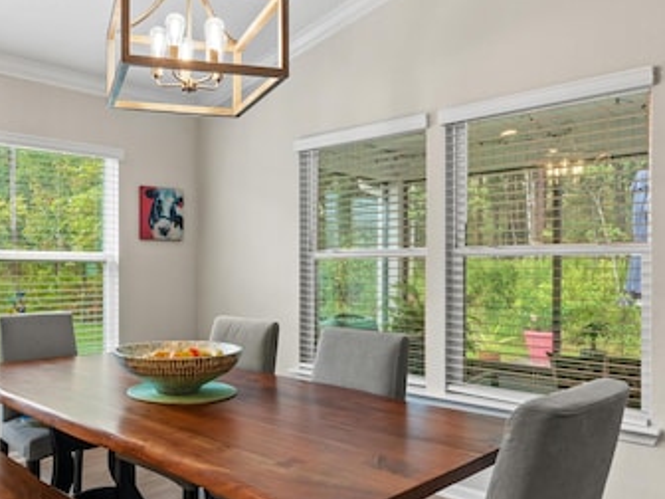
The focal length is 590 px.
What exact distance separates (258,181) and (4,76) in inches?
72.2

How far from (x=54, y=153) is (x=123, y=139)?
544 mm

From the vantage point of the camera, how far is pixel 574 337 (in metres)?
3.10

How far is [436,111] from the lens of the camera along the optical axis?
344cm

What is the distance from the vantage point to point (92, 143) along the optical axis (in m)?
3.93

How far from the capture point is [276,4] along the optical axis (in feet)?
6.50

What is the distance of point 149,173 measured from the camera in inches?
169

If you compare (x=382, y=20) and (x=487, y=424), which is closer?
(x=487, y=424)

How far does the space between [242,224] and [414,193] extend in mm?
1369

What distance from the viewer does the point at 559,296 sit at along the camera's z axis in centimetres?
315

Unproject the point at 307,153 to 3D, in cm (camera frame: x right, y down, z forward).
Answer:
(-19, -64, 401)

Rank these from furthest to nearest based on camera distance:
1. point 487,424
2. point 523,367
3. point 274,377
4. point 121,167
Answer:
point 121,167
point 523,367
point 274,377
point 487,424

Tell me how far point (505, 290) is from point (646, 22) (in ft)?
4.35

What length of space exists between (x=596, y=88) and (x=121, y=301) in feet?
10.2

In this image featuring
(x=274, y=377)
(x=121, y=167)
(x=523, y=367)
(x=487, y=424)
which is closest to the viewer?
(x=487, y=424)

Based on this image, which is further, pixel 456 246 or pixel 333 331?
pixel 456 246

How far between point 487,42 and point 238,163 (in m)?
1.88

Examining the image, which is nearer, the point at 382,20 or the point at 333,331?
the point at 333,331

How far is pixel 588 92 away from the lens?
297 cm

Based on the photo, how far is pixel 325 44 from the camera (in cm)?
393

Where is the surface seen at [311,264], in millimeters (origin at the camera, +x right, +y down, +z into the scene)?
(-167, 103, 4004)

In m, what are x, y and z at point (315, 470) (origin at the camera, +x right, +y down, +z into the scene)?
(-0.05, 0.52, 1.39)

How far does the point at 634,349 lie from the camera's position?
2954 millimetres
